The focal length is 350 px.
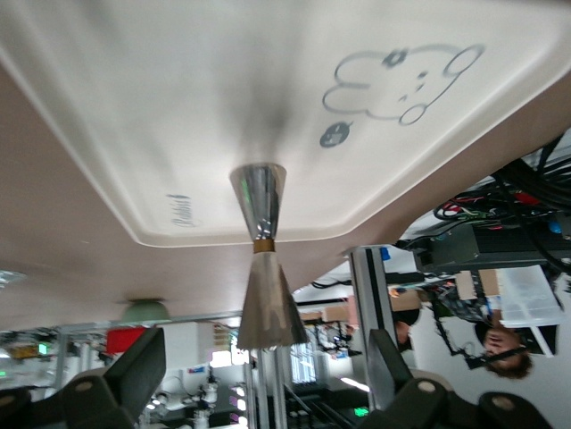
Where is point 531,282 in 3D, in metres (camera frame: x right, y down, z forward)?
(0.520, 0.138, 0.734)

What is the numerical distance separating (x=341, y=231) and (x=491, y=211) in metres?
0.156

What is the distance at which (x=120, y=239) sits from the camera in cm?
36.4

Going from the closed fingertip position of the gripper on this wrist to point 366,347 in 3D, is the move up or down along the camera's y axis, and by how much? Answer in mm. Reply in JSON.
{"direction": "down", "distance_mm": 118}

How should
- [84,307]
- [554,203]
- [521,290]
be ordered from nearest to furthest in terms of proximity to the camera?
[554,203] < [521,290] < [84,307]

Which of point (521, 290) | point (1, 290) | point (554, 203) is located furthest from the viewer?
point (521, 290)

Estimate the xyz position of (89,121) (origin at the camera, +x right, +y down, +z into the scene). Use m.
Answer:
(-0.096, -0.046, 0.166)

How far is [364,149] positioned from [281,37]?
0.111 m

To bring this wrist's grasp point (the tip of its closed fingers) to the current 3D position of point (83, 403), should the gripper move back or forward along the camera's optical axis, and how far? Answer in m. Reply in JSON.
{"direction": "back", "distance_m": 0.067}

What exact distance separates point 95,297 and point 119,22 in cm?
79.6

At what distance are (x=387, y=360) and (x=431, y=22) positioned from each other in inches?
4.96

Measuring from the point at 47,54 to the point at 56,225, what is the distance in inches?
8.98

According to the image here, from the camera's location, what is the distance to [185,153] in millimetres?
206

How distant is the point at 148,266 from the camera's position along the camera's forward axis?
0.514m

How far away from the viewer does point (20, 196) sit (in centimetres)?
24.1

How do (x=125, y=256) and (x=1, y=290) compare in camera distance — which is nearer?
(x=125, y=256)

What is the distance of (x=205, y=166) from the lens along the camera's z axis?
0.739 feet

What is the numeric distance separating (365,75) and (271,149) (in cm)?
7.6

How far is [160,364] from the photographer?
0.476 feet

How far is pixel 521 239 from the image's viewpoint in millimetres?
446

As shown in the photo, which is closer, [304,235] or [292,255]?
[304,235]

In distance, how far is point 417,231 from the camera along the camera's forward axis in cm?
48.7

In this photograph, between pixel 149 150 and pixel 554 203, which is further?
pixel 554 203

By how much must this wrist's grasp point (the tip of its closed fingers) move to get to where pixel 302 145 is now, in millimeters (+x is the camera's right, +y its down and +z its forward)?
(19, -107, 48)

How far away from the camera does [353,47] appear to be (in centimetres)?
13.9

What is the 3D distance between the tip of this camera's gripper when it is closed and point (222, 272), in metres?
0.468

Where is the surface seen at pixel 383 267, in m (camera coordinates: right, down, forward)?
(0.140, 0.073, 0.512)
